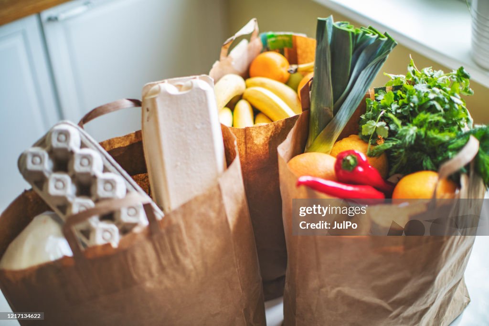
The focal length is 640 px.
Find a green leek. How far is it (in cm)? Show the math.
Position in the image: (342, 77)
Opposite edges: (315, 151), (360, 27)
Span in the image = sqrt((360 - 315)^2 + (151 - 27)^2) = 132 px
Physical span: about 18.3 cm
Depth = focal length * physical span / span in the image = 640 * 18.3 / 132 = 88.7 cm
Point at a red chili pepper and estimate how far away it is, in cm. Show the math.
Position in the image: (341, 189)
Opposite edges: (298, 180), (385, 197)
Span in the image = sqrt((385 - 298)^2 + (197 - 180)^2) = 89 px
Physical span: about 11.0 cm
Depth = focal length * physical span / span in the image = 640 * 11.0 / 89 = 79.1 cm
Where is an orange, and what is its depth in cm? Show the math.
Position in the image: (423, 186)
Opposite edges: (394, 188), (456, 185)
Span in the image = sqrt((456 - 394)^2 + (188 - 185)^2) = 62 px
Physical span: about 7.6 cm
Depth = focal length * physical span / span in the image = 640 * 7.6 / 62 = 78.5 cm
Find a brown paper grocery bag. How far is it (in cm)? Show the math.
Position in the image: (263, 155)
Opposite edges: (253, 18), (271, 298)
Span in the image = sqrt((271 - 253)^2 + (298 - 18)^2) = 281 px
Physical span: about 43.9 cm
Depth = focal length * physical span / span in the image = 640 * 43.9 / 281 = 100.0 cm
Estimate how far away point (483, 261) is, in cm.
105.2
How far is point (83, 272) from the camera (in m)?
0.767
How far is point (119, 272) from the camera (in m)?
0.776
